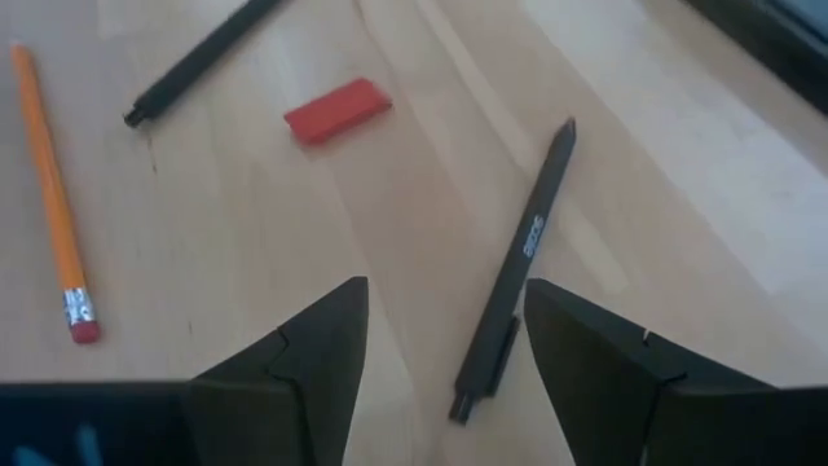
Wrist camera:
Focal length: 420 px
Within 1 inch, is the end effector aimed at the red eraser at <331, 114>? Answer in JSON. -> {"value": false}
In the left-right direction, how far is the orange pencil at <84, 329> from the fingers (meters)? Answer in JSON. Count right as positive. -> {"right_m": -0.126}
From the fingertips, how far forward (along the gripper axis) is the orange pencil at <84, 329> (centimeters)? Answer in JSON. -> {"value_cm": 3.0}
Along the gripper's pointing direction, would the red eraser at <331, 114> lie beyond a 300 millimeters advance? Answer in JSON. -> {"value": false}
